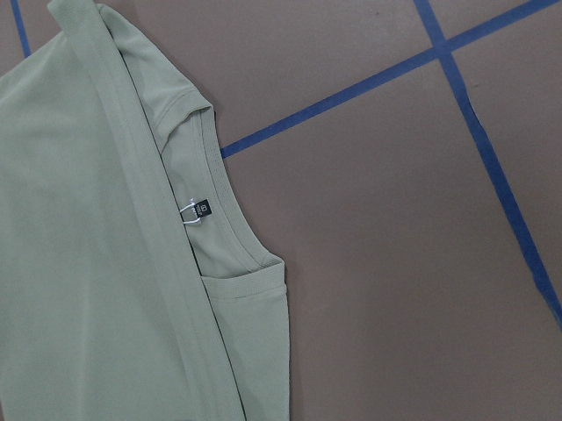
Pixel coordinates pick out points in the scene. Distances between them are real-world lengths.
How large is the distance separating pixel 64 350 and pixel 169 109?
274 mm

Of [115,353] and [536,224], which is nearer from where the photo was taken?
[536,224]

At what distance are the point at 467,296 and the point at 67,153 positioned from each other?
415 mm

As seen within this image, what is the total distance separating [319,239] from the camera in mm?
343

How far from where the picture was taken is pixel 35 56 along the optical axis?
46.0 centimetres

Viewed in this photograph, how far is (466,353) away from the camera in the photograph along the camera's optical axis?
30.1 centimetres

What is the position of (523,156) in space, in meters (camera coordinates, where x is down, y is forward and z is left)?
(-0.038, 0.295, -0.176)

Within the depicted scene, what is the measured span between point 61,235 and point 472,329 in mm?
406

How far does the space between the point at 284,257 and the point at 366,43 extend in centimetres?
19.3

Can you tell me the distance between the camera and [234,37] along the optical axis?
37.9 centimetres

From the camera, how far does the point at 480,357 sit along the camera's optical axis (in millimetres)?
298

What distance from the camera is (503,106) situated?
0.301m

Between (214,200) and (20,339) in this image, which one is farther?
(20,339)

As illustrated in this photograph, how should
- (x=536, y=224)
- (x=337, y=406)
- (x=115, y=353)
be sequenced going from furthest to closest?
(x=115, y=353), (x=337, y=406), (x=536, y=224)

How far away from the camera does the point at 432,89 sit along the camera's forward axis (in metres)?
0.319

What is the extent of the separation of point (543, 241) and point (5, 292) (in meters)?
0.529

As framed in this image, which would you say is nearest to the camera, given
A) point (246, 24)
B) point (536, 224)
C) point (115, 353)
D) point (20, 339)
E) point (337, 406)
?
point (536, 224)

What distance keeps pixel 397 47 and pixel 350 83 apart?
46 mm

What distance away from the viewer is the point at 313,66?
0.352 meters

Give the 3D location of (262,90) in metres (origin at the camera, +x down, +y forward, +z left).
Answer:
(-0.107, 0.366, 0.017)

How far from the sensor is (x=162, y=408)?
0.380 meters

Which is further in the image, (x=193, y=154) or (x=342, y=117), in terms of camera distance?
(x=193, y=154)

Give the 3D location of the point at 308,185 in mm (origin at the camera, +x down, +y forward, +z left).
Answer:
(-20, 348, -23)
